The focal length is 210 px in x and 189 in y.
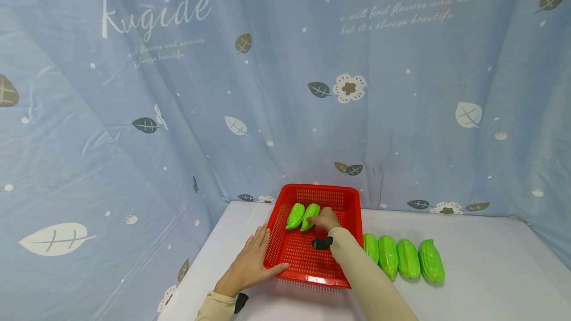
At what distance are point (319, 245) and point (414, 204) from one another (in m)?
0.392

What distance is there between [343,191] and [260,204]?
332mm

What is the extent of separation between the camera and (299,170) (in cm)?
71.6

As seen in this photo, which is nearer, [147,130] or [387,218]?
[147,130]

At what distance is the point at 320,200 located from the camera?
0.745 metres

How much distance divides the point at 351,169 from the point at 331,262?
30.9 centimetres

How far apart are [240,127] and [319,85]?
0.884 ft

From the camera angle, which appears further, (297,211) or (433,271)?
(297,211)

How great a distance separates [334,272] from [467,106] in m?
0.571

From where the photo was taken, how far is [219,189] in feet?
2.705

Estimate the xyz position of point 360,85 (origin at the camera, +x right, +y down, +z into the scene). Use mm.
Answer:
(179, -205, 508)

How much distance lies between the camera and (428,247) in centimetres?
56.2

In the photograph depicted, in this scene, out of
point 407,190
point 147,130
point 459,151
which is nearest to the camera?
point 147,130

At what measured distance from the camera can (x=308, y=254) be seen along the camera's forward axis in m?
0.617

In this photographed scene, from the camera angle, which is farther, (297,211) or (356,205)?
(297,211)

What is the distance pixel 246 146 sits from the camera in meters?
0.685

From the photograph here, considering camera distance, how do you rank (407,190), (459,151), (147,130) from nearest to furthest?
(147,130), (459,151), (407,190)

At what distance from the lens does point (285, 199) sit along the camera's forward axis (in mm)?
726

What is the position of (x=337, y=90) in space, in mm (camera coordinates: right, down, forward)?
(129, -200, 530)

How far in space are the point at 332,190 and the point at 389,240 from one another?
233 millimetres

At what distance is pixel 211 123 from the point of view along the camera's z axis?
0.647m

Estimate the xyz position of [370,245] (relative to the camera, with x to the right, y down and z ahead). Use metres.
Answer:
(0.232, 0.266, 0.579)

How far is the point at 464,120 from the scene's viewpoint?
504 millimetres
